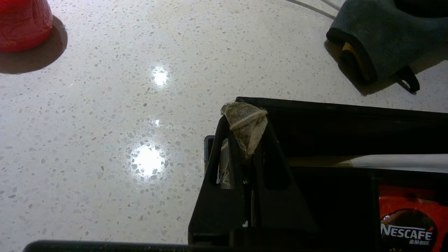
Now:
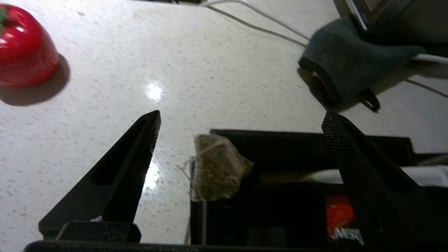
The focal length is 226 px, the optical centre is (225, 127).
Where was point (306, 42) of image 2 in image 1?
[334, 12]
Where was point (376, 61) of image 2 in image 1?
[420, 33]
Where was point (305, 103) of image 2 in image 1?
[333, 81]
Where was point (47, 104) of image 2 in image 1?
[40, 72]
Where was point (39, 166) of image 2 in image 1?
[31, 142]
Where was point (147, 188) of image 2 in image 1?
[154, 170]
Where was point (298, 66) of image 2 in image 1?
[325, 39]
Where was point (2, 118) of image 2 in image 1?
out of view
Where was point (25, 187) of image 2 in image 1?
[15, 166]
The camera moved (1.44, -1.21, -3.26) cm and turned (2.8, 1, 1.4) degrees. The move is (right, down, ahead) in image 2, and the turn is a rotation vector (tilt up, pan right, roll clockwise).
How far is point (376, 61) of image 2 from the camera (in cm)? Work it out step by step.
In image 1: (420, 33)
Lens distortion: small
Corrected for the turn = (420, 33) rotated by (-2.8, -1, -1.4) degrees = (407, 42)
Disparity in x = 407 − 376 = 31 px
Pixels from centre = 407 − 225 = 182 px
Depth = (focal length × move right − pixels from centre × move ahead) / disparity = (226 × 1.44 − 182 × (-3.26)) / 31 = (325.44 − (-593.32)) / 31 = 918.76 / 31 = 29.6 cm
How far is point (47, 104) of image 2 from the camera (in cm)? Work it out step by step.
In image 1: (40, 72)
Lens distortion: small
Corrected for the turn = (40, 72) rotated by (-2.8, -1, -1.4) degrees = (34, 87)
Disparity in y = 87 − 104 = -17 px
Pixels from centre = 87 − 127 = -40 px
Depth = (focal length × move down − pixels from centre × move ahead) / disparity = (226 × (-1.21) − (-40) × (-3.26)) / (-17) = (-273.46 − 130.4) / (-17) = -403.86 / (-17) = 23.8 cm
